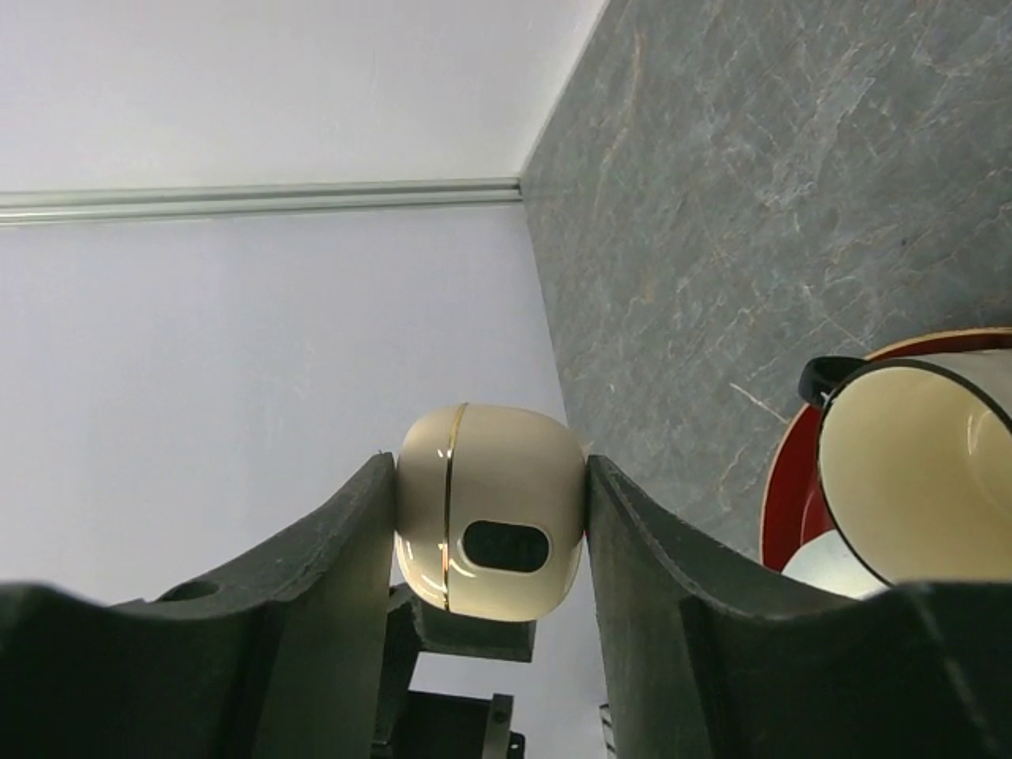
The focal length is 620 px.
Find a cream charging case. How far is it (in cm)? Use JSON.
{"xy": [490, 475], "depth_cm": 13.4}
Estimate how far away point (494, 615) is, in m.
0.146
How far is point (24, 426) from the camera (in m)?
0.712
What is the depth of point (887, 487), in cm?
25.7
